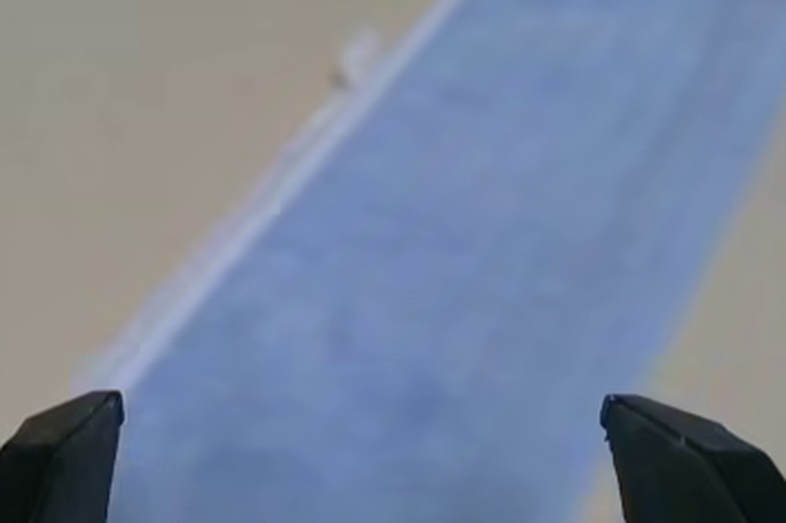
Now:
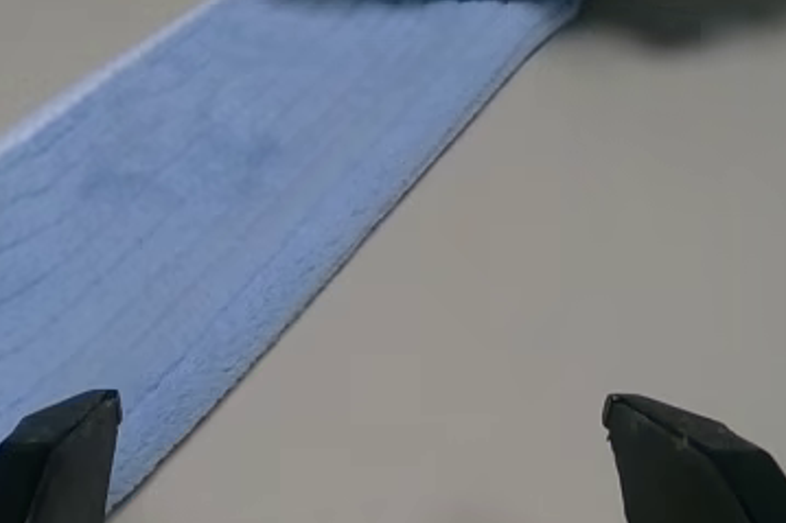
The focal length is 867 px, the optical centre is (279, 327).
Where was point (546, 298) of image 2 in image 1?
out of view
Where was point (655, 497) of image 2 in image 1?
on the gripper
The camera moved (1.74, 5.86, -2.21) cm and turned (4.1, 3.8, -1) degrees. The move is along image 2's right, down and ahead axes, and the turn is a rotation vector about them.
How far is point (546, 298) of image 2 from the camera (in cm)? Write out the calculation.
Match in image 1: out of view, so can't triangulate
Estimated depth ≈ 18.2 cm
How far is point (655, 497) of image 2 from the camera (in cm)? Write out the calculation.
Match in image 1: it moves with the camera, so can't triangulate
Estimated depth ≈ 10.0 cm
